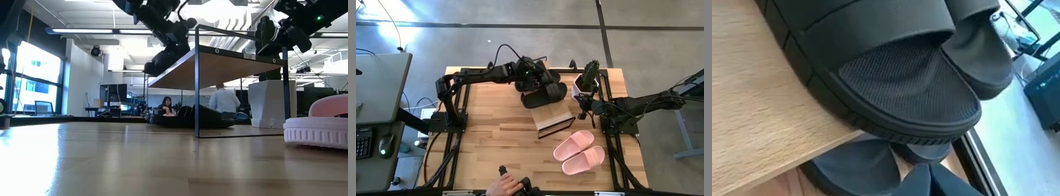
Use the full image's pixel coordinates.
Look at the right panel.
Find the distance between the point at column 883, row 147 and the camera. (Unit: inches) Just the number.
14.5
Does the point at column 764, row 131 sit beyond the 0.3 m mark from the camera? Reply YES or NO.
NO.
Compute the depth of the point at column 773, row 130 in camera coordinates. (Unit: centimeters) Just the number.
14.5
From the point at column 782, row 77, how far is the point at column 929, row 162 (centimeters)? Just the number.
25.0
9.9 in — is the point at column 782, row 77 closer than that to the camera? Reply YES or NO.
YES.
